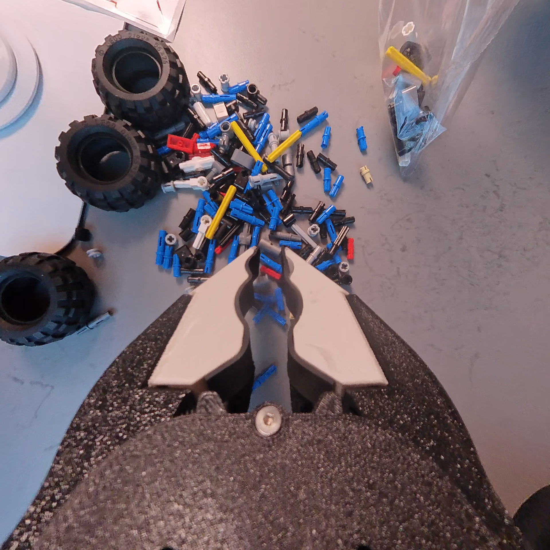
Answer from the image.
How far is the spot at pixel x=92, y=297 beyond the spot at pixel x=168, y=326 as seen from the camera?
[a] 10.4 cm
[b] 7.0 cm
[b] 7.0 cm

Not the pixel distance, the real one: how far is the spot at pixel x=168, y=326 from the spot at pixel x=34, y=58?
[a] 7.9 cm
[b] 13.0 cm
[c] 21.4 cm
[d] 35.2 cm
[c] 21.4 cm

The spot at pixel x=516, y=20 or the spot at pixel x=208, y=389, which one's closer?
[a] the spot at pixel x=516, y=20
[b] the spot at pixel x=208, y=389
[b] the spot at pixel x=208, y=389

